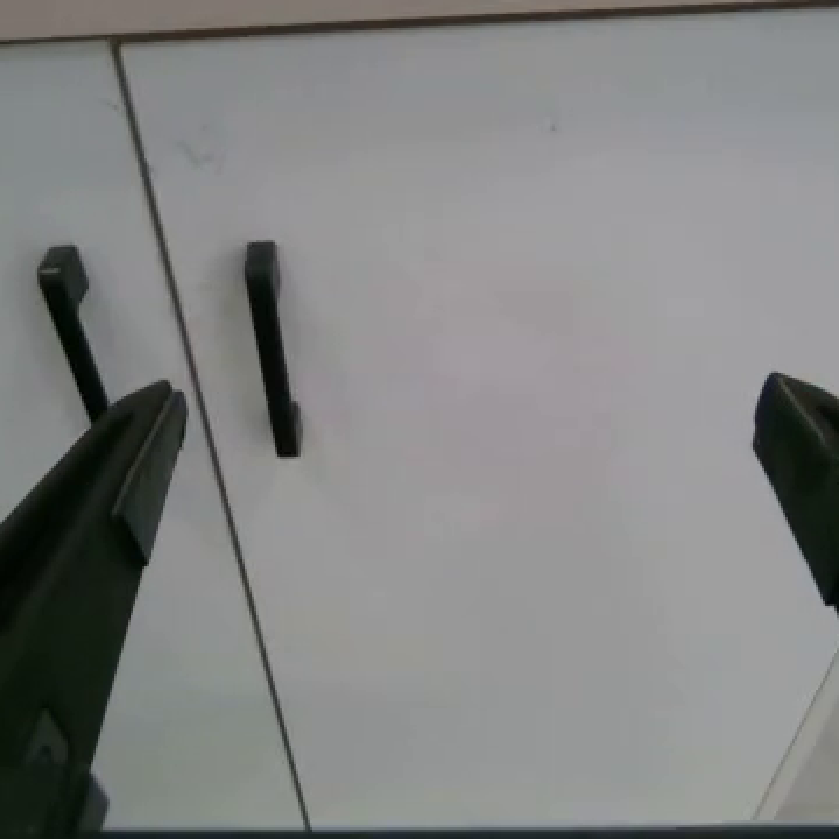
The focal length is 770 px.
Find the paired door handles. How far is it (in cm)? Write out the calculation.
Pixel: (271, 350)
Edges: (257, 244), (288, 456)
Apparent size = sqrt((288 - 257)**2 + (456 - 244)**2) = 214 px
True size ~ 9.6 cm
Distance from the camera = focal length * true size / apparent size = 770 * 9.6 / 214 = 34.5 cm
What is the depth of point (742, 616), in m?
0.463
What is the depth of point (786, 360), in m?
0.350
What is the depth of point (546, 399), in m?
0.358
